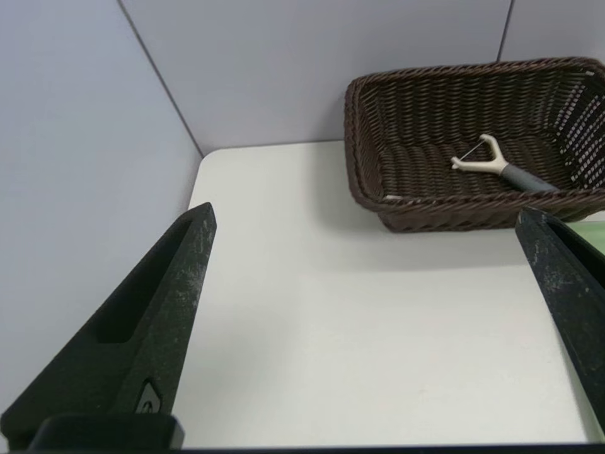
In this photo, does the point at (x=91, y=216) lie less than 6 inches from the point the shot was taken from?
nope
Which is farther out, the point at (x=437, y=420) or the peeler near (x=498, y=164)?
peeler near (x=498, y=164)
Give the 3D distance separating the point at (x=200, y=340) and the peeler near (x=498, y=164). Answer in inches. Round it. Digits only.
16
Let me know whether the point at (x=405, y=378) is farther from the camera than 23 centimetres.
yep
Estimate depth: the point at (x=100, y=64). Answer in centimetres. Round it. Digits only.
40
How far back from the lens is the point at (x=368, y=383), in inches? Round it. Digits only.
15
